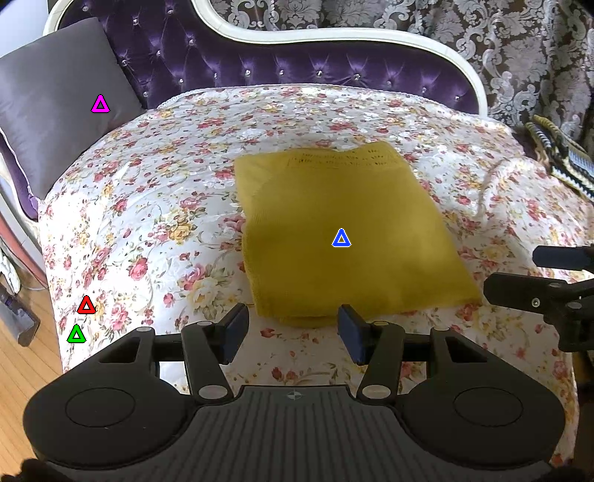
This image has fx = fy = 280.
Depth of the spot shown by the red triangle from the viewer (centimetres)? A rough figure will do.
24 cm

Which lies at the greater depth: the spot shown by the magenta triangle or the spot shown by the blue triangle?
the spot shown by the magenta triangle

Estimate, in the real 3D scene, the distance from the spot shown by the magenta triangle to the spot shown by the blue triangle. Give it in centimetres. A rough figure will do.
61 cm

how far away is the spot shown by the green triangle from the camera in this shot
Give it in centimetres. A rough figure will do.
21 cm

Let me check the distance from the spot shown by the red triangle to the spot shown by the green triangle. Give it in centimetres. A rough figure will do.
4 cm

